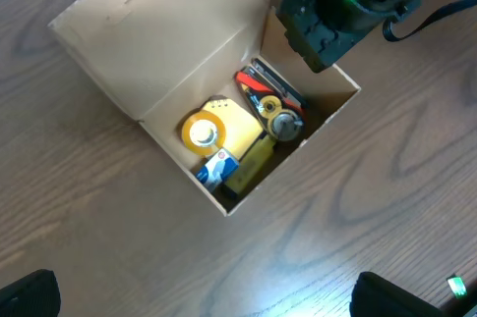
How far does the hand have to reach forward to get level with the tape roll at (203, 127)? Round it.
about 12 inches
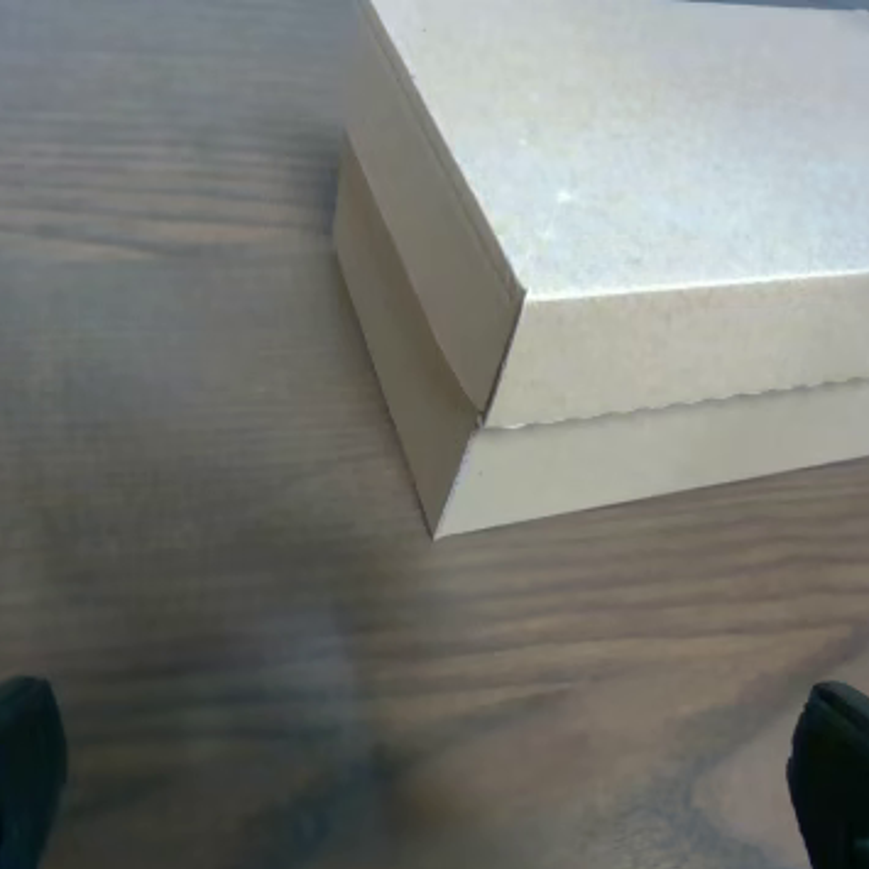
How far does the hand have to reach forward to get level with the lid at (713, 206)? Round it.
about 5 inches
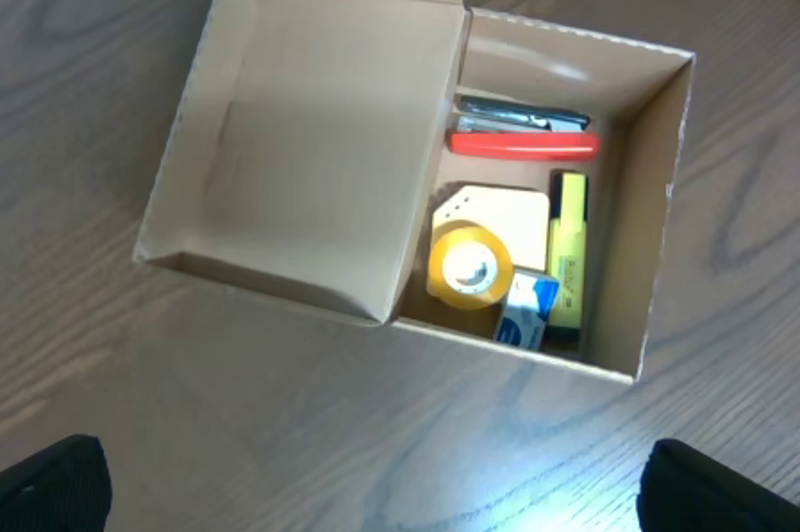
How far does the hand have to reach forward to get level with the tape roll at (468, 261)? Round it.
about 11 inches
